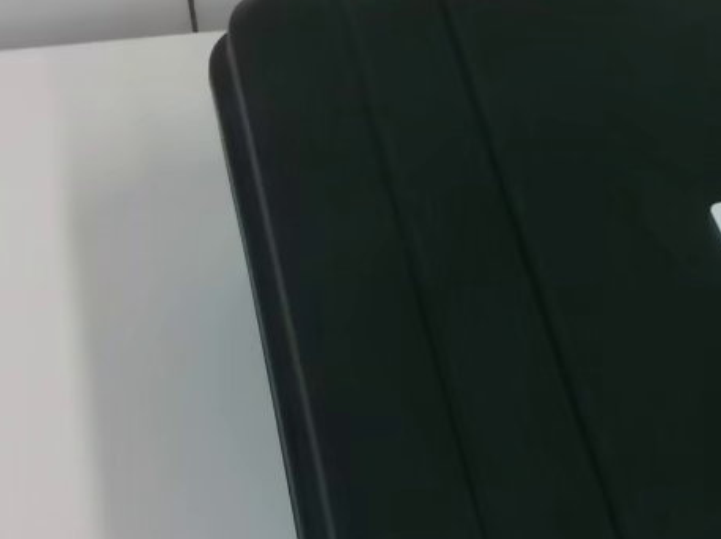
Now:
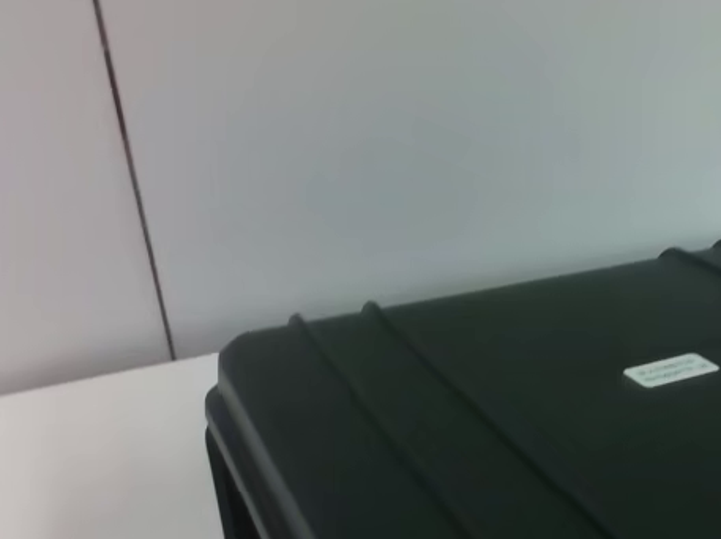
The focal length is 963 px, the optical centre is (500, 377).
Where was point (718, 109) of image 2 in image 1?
out of view
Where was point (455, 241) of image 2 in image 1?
out of view
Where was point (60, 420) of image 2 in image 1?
[59, 82]
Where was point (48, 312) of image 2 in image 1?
out of view
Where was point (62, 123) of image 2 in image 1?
out of view
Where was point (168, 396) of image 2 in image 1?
[187, 70]
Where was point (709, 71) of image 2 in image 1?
out of view
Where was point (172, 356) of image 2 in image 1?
[193, 25]
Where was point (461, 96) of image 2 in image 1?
out of view
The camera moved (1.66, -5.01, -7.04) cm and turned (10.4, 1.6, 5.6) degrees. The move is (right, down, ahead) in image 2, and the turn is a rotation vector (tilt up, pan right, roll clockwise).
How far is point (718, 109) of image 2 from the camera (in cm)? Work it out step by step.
Match in image 1: out of view, so can't triangulate
Depth by eye ≈ 52.7 cm
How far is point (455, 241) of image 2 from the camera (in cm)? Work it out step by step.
Match in image 1: out of view, so can't triangulate
Depth by eye ≈ 52.7 cm
